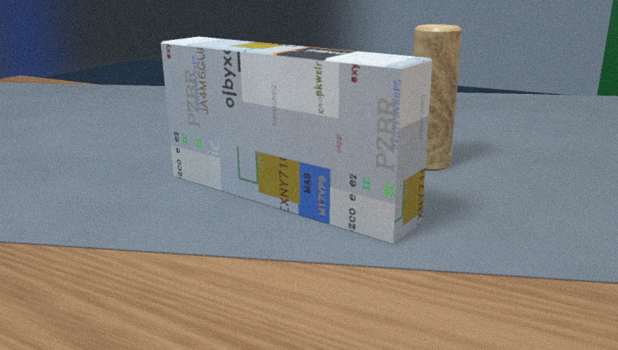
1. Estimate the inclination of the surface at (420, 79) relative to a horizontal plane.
90 deg
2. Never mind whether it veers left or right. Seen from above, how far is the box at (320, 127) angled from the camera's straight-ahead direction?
52 deg
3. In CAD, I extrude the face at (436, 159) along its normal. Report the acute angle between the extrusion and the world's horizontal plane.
0 deg
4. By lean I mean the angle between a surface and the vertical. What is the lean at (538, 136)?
90 deg
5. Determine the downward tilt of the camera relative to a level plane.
20 deg
